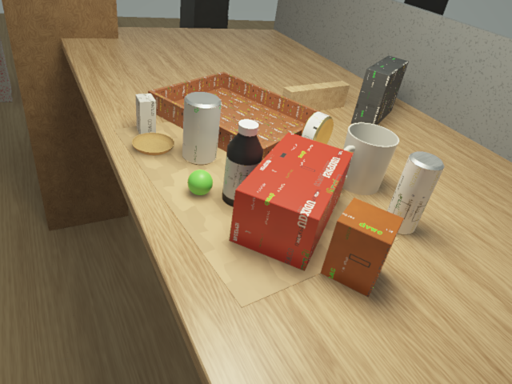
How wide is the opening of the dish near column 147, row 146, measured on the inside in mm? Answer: 78 mm
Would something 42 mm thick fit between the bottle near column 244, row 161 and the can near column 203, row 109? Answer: yes
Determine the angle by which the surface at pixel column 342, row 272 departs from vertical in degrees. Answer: 0 degrees
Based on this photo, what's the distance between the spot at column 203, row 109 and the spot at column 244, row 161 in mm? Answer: 142 mm
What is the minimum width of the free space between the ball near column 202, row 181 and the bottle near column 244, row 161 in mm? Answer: 17 mm
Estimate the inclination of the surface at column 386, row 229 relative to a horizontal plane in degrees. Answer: 0 degrees
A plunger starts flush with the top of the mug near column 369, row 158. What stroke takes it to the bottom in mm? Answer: 102 mm
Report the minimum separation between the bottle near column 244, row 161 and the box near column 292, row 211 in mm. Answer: 6 mm
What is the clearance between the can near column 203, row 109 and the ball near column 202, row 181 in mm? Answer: 65 mm
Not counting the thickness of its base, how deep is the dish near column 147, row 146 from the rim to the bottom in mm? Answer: 10 mm
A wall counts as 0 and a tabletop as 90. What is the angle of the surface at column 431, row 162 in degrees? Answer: 89 degrees
